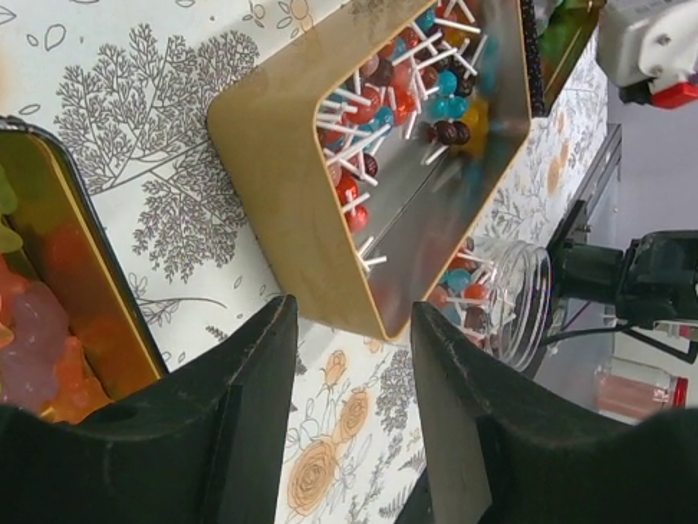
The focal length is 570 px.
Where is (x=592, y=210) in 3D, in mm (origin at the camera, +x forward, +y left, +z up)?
(731, -320, 68)

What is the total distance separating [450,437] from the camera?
0.286 feet

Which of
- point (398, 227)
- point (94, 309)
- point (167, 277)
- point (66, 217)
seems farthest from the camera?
point (398, 227)

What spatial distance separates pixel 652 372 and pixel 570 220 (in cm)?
43.7

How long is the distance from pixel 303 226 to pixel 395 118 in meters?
0.10

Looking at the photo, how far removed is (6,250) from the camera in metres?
0.14

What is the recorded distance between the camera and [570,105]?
0.58m

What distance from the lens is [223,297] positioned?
0.744ft

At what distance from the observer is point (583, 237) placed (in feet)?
2.28

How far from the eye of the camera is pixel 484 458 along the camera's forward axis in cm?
6.4

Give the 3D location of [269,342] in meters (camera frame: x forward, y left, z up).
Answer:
(0.110, 0.015, -0.015)

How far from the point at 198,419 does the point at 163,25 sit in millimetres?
156

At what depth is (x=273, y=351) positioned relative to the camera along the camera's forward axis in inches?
4.39

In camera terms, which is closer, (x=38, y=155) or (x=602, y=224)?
(x=38, y=155)

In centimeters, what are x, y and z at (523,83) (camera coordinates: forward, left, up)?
(31.3, -9.9, 10.1)

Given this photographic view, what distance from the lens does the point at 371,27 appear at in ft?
0.71

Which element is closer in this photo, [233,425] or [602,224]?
[233,425]

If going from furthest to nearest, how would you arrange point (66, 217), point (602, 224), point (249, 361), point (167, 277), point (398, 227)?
1. point (602, 224)
2. point (398, 227)
3. point (167, 277)
4. point (66, 217)
5. point (249, 361)

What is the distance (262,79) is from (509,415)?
167mm

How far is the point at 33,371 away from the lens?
15.4cm

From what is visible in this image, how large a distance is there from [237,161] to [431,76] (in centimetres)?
13.6

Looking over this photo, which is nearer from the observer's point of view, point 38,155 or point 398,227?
point 38,155

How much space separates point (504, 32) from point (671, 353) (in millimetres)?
2093
